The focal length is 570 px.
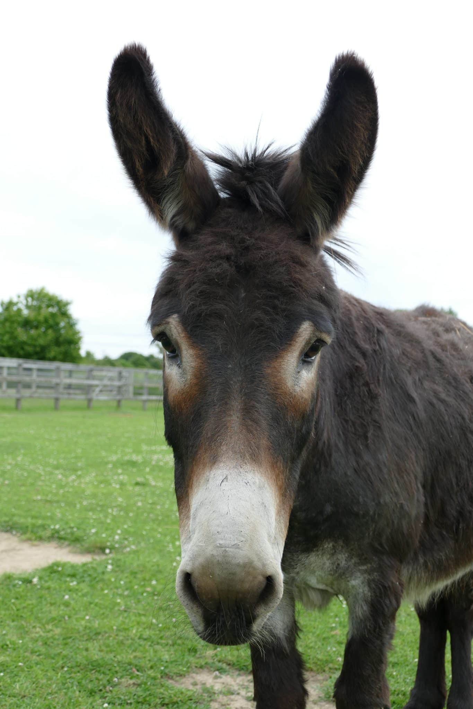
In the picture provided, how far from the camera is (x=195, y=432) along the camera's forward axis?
7.52ft

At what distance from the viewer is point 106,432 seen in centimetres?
1939

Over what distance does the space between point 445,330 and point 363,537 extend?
2282mm

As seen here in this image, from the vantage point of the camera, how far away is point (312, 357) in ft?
8.46

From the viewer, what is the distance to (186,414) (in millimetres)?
2420

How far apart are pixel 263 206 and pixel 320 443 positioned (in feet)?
4.17

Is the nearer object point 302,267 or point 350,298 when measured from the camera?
point 302,267

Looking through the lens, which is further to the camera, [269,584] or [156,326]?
[156,326]

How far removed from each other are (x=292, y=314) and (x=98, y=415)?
2642 cm

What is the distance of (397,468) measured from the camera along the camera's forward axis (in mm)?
3203

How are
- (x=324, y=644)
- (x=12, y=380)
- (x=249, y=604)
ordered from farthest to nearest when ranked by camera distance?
(x=12, y=380)
(x=324, y=644)
(x=249, y=604)

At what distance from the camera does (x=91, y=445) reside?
15914 mm

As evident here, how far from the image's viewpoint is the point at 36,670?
4.35m

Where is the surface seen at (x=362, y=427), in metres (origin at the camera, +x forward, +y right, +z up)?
(3.22, 0.72, -0.42)

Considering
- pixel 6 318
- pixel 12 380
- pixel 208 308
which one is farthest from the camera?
pixel 6 318

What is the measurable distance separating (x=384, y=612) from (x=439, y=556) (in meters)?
0.75

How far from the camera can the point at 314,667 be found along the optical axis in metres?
4.70

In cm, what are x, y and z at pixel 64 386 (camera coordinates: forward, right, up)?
(3164, -961, -177)

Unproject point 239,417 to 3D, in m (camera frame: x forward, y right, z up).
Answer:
(2.17, 0.01, -0.24)

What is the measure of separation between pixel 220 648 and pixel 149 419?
22.5 metres

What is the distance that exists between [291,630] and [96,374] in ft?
102

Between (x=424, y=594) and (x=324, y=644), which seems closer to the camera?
(x=424, y=594)

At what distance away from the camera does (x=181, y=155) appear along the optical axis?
293 centimetres
